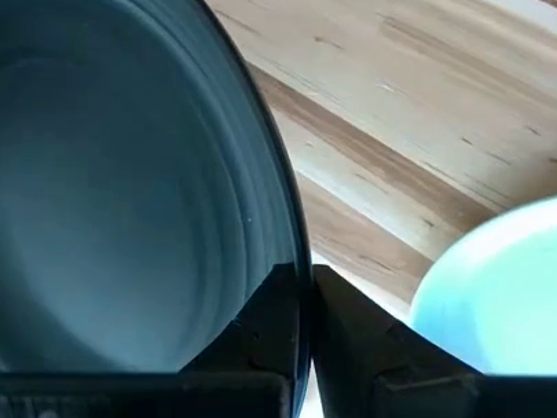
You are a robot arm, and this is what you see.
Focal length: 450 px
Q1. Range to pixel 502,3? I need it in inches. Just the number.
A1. 7.4

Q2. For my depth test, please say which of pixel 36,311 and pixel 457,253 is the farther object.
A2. pixel 457,253

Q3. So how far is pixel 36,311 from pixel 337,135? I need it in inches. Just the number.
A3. 6.8

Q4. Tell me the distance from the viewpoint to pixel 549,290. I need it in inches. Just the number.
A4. 8.9

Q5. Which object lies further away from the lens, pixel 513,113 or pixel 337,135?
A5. pixel 337,135

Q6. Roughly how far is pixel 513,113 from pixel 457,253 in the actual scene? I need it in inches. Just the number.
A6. 2.8

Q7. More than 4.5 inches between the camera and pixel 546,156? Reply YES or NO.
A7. YES

